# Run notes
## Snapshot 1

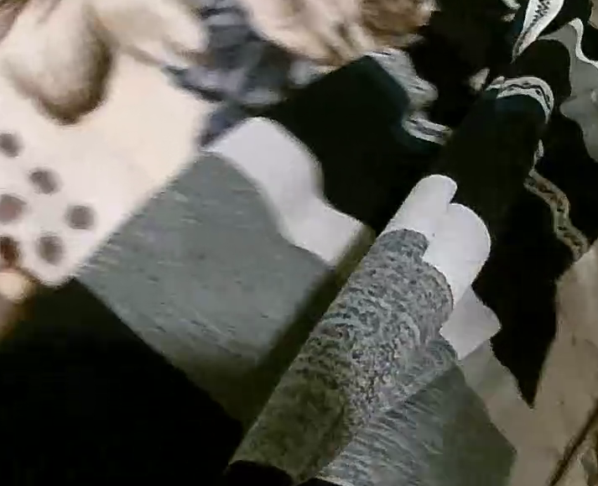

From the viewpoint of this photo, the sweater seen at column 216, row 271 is 18.1 cm away.
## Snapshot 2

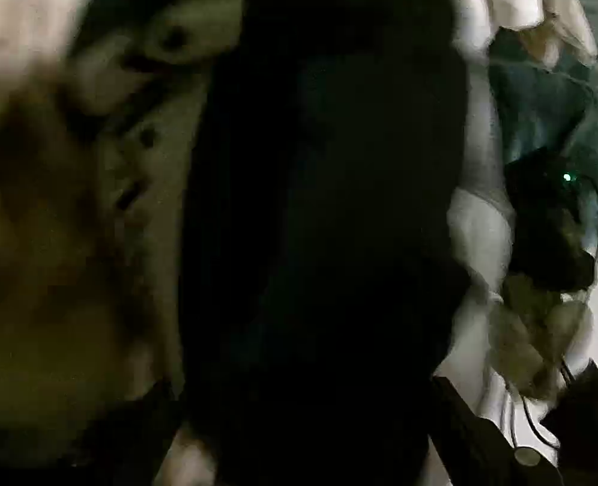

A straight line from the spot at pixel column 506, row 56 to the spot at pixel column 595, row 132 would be 39.7 cm long.
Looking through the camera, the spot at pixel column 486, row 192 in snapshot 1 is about 17.5 cm away.
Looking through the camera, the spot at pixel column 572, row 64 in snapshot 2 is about 59.5 cm away.
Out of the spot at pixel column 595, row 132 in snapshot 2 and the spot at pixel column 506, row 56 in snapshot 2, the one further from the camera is the spot at pixel column 595, row 132 in snapshot 2.
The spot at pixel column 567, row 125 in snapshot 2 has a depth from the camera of 63.3 cm.
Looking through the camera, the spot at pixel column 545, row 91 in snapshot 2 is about 54.6 cm away.
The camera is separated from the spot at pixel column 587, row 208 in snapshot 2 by 63.6 cm.
